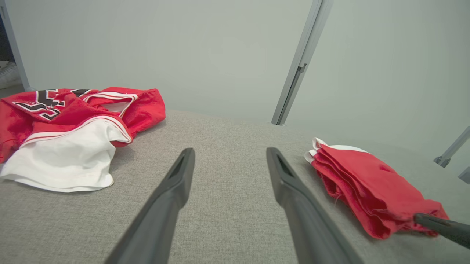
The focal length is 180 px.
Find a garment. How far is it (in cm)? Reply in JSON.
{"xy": [362, 182], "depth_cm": 23.2}
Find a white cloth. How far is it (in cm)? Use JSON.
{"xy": [59, 163], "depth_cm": 20.7}
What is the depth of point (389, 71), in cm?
70.6
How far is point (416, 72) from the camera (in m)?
0.71
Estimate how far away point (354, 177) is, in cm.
23.8
